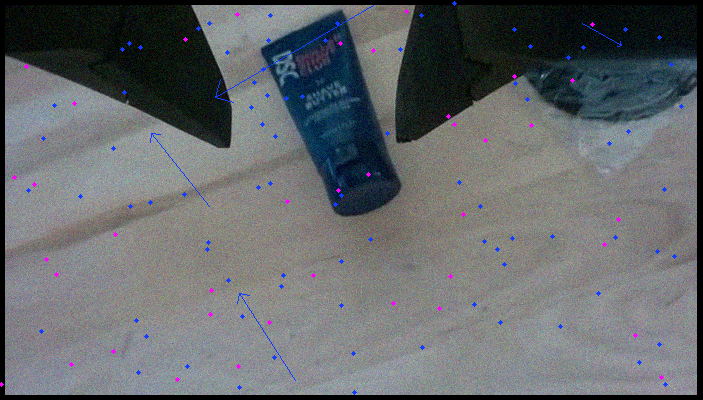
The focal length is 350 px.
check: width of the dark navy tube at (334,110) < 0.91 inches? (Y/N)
N
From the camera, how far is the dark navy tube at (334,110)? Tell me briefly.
I'd say 5.8 inches.
